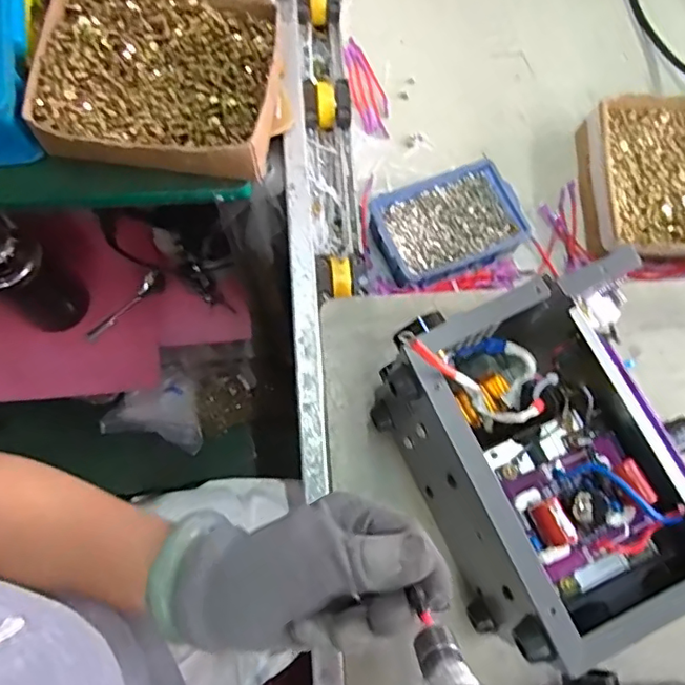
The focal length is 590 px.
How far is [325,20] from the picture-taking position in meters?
0.69

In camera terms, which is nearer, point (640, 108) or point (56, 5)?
point (56, 5)

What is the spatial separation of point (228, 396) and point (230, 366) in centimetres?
8.4

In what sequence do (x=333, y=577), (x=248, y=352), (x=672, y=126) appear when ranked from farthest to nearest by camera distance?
(x=248, y=352), (x=672, y=126), (x=333, y=577)

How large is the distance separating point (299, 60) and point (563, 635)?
1.892 feet

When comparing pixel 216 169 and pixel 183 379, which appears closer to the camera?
pixel 216 169

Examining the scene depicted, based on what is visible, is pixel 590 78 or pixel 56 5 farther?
pixel 590 78

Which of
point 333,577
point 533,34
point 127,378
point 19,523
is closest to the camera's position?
point 333,577

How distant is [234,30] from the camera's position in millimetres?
565

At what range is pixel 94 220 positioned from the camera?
0.84 m

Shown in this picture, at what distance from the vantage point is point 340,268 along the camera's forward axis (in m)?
0.56

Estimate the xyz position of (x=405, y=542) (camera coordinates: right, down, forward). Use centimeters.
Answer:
(3.1, 9.9, 29.2)

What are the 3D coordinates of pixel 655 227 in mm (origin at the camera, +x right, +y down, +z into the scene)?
(333, -123, 628)

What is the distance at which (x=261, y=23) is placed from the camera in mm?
561

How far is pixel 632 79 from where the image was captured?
0.71 meters

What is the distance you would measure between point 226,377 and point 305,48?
669 mm

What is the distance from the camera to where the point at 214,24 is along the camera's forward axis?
0.56 meters

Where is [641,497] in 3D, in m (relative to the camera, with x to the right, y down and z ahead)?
(0.180, 0.093, 0.354)

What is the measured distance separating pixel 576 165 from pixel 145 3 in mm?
485

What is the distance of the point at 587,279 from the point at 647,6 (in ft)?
1.87

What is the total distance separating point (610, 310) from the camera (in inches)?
16.08

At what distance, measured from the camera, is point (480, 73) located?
0.72m

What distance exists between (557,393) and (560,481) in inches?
2.20
